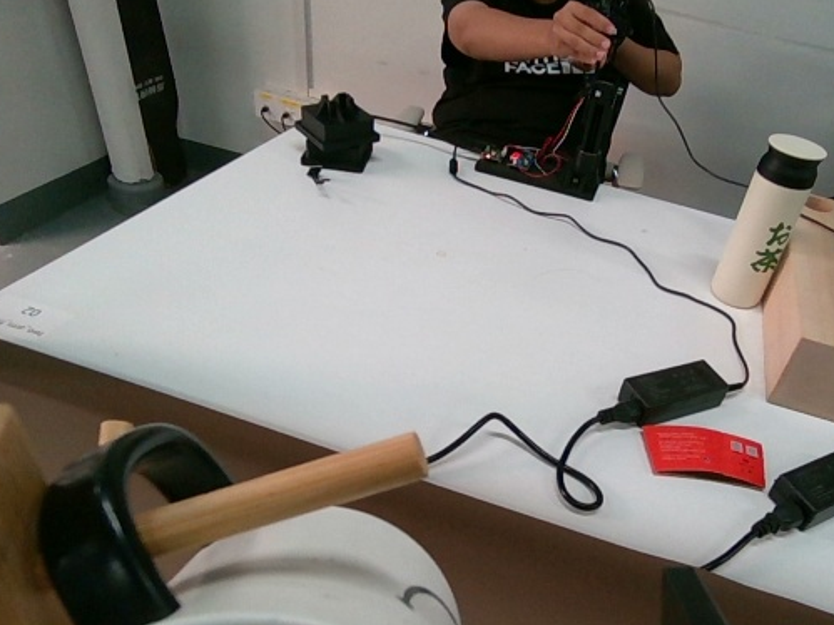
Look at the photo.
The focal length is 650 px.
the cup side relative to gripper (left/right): Left
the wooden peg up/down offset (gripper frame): 36 millimeters up
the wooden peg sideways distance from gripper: 35 millimeters left
